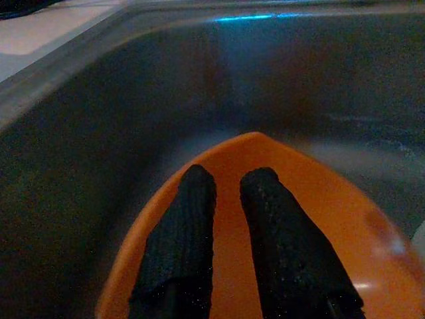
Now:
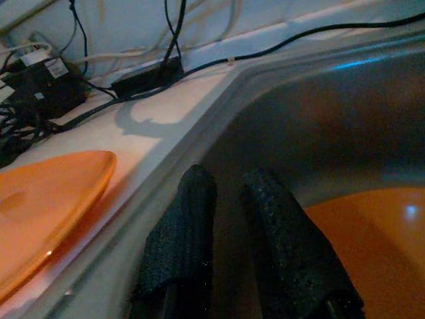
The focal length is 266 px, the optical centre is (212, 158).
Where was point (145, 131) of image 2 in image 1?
out of view
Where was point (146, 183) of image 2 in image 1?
out of view
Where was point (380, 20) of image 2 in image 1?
out of view
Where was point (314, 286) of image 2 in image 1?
on the gripper
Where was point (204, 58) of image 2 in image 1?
out of view
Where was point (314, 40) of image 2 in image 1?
out of view
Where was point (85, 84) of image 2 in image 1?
out of view
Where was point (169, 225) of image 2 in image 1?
on the gripper
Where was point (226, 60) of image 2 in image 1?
out of view
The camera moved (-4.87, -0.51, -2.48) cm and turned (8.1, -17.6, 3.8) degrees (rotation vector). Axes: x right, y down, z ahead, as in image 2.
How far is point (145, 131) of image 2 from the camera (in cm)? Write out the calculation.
Match in image 1: out of view, so can't triangulate
Depth by eye ~ 31.6 cm
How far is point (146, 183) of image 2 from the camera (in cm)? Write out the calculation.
Match in image 1: out of view, so can't triangulate
Depth by eye ~ 21.3 cm
